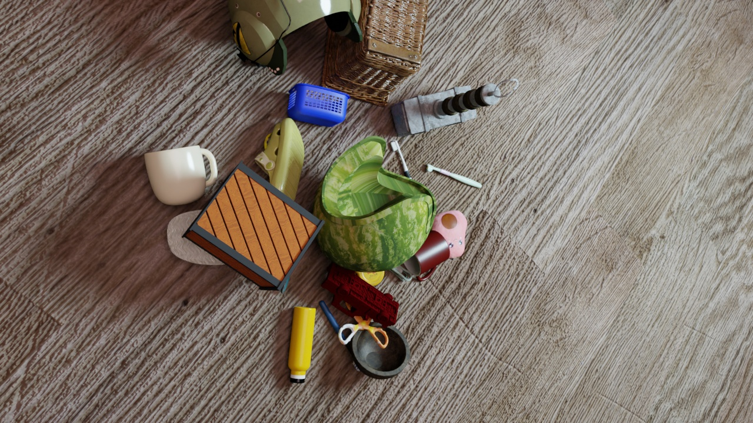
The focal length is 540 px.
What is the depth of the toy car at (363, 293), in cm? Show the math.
Edges: (326, 277), (396, 322)
Actual span ≈ 16.8 cm
Span in the image = sqrt((396 - 326)^2 + (322 - 277)^2) = 83 px
Depth = focal length * actual span / span in the image = 540 * 16.8 / 83 = 109.3 cm
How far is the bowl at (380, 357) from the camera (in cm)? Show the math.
Edges: (348, 350), (409, 350)
Actual span ≈ 12.6 cm
Span in the image = 409 - 348 = 61 px
Depth = focal length * actual span / span in the image = 540 * 12.6 / 61 = 111.5 cm
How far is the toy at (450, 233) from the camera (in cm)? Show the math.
Edges: (450, 210), (450, 258)
Actual span ≈ 10.9 cm
Span in the image = 258 - 210 = 48 px
Depth = focal length * actual span / span in the image = 540 * 10.9 / 48 = 122.6 cm
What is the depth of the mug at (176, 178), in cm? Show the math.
Edges: (147, 174), (217, 174)
Actual span ≈ 12.6 cm
Span in the image = 217 - 147 = 70 px
Depth = focal length * actual span / span in the image = 540 * 12.6 / 70 = 97.2 cm
